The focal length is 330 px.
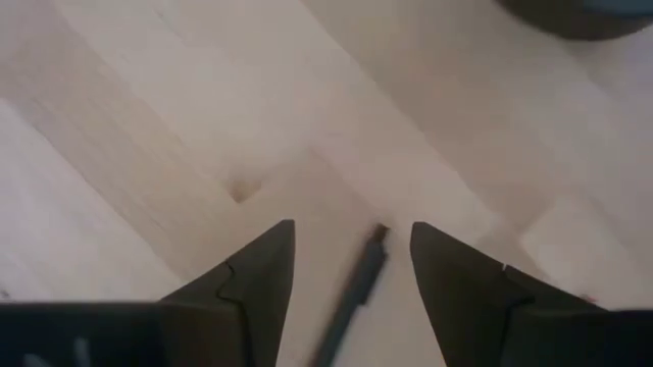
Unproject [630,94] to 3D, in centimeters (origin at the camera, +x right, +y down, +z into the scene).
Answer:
(17.7, -5.1, 18.9)

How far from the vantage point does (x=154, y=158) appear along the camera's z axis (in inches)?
6.91

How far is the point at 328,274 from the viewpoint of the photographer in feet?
0.59

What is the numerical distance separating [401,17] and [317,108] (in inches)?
2.76

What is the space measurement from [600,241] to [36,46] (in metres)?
0.33

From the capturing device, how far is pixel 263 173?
17.8cm

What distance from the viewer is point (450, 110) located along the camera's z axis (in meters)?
0.18

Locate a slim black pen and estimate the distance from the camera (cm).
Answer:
(352, 291), 17.6 cm

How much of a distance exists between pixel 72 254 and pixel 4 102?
0.09 meters

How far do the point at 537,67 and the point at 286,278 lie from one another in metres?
0.19

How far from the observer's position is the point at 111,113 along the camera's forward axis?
17.5 centimetres

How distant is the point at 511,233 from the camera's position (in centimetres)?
18.4

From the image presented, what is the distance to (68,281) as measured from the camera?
171 millimetres

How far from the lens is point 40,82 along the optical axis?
17.3 cm

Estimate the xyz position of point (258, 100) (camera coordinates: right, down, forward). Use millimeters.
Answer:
(-36, -44, 179)
